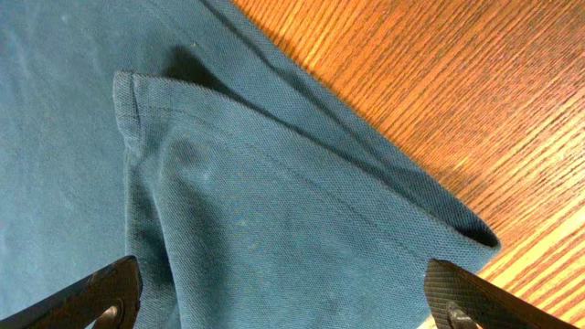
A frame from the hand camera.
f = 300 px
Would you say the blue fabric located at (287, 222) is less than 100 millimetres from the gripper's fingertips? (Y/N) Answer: Y
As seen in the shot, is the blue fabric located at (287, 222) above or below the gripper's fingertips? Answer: above
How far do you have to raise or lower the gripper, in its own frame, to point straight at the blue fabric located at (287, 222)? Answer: 21 millimetres down
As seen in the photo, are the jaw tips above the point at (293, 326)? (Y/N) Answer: Y
